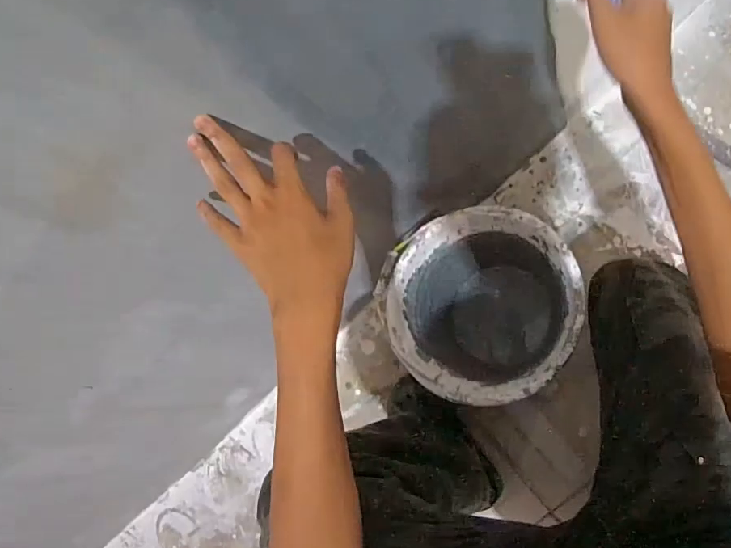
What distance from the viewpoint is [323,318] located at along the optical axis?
1.208 feet

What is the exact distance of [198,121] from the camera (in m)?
0.39

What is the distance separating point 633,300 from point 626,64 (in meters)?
0.35

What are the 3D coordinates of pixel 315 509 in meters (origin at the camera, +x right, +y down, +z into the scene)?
(-0.040, 0.172, 0.335)

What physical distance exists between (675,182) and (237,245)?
0.36 metres

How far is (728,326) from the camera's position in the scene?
0.30 meters

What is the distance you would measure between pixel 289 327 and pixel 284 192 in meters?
0.11

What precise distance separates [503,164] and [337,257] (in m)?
0.54

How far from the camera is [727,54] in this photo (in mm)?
721

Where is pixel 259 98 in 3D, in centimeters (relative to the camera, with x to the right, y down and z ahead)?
(-9.8, -15.6, 42.3)

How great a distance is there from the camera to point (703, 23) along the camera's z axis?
747 millimetres

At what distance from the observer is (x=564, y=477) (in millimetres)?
761

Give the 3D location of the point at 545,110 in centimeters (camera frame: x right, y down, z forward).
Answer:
(29.3, -27.0, 74.7)

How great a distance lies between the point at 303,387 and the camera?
1.177 ft

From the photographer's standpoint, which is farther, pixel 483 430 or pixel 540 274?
pixel 540 274

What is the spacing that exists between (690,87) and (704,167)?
0.65m

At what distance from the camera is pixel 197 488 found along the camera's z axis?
103.1 centimetres

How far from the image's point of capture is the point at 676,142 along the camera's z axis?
0.31m

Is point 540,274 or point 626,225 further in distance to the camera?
point 540,274

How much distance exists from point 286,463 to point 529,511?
612mm
